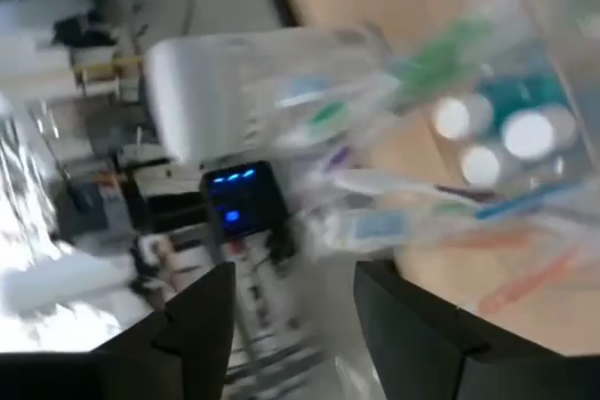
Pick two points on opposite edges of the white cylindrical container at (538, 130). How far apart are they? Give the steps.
True size: about 2.2 cm
Opposite edges: (535, 110), (544, 157)
Apparent size = sqrt((544 - 535)^2 + (157 - 110)^2) = 48 px
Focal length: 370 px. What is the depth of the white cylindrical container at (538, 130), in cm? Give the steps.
Depth = focal length * true size / apparent size = 370 * 2.2 / 48 = 17.0 cm
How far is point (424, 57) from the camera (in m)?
0.203
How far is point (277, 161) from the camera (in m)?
2.632
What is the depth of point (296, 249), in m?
2.618
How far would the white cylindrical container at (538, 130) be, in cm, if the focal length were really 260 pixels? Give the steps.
Depth = focal length * true size / apparent size = 260 * 2.2 / 48 = 11.9 cm
